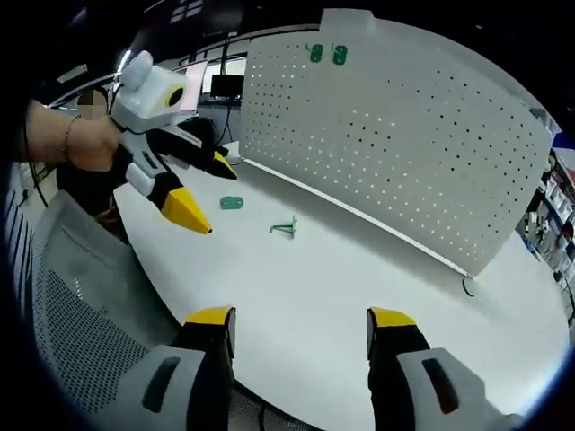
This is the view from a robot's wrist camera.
Compare the depth of point (280, 297) and point (366, 218); which is closer to the camera?

Point (280, 297) sits closer.

Find the distance between point (349, 243) and point (280, 297).

My estimate is 159 mm.

What's the depth to point (349, 243)?

I'd say 324 mm.

If I'm looking through this camera, how far away is point (335, 171)?

It's 385 mm away.

What's the distance from my viewpoint to point (236, 255)?

It's 269 mm away.

From where this photo was taken, how far away is point (308, 215)?

Around 371 mm.

So how far away from us is point (410, 328) in this picture?

Depth: 67 mm.

In the actual world, point (410, 328) is how far from point (335, 171)?

About 353 mm, straight-line.

